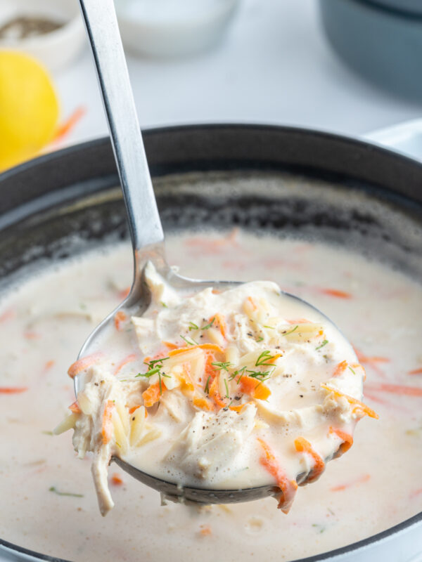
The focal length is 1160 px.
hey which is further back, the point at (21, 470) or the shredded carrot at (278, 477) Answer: the point at (21, 470)
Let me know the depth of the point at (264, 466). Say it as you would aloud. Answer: three hundred sixty-five millimetres
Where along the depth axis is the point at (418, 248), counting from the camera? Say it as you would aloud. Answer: five hundred one millimetres
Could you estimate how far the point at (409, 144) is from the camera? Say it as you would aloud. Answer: five hundred two millimetres
